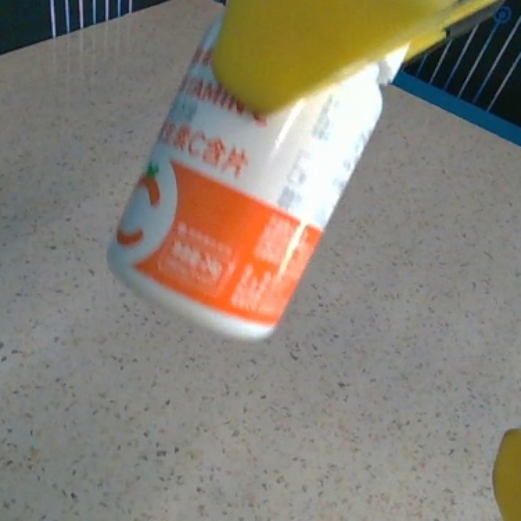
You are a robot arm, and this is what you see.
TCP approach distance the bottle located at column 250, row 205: 1.2 inches.
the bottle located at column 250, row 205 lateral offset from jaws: 0.1 inches to the right.
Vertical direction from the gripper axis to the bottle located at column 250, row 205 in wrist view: Up.
